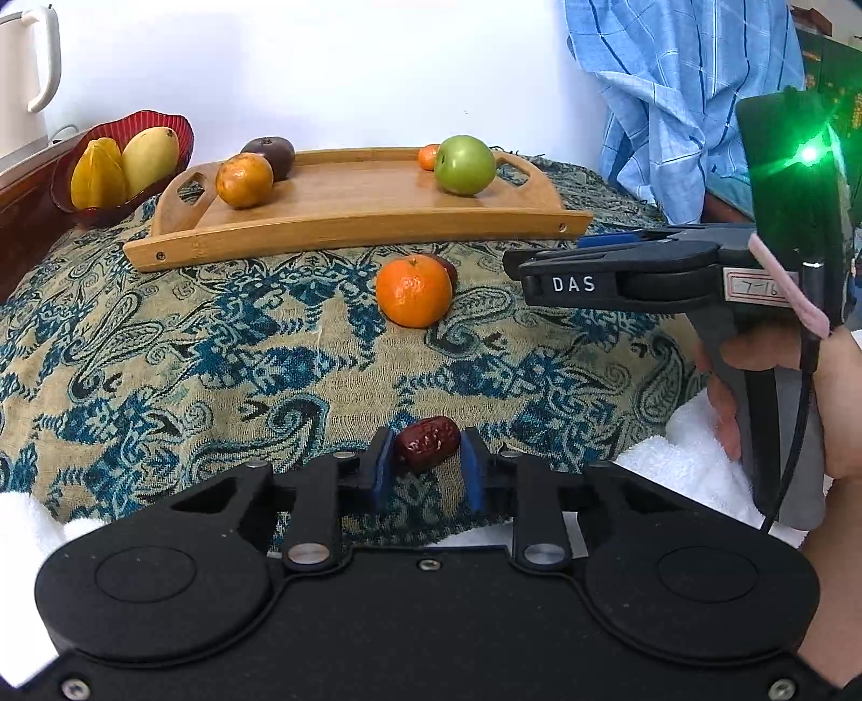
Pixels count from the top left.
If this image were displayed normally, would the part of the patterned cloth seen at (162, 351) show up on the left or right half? left
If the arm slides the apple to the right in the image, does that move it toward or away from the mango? away from
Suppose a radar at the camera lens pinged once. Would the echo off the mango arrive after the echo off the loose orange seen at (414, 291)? yes
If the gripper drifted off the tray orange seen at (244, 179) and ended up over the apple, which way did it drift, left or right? right
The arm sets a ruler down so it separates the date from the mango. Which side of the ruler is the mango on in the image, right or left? left
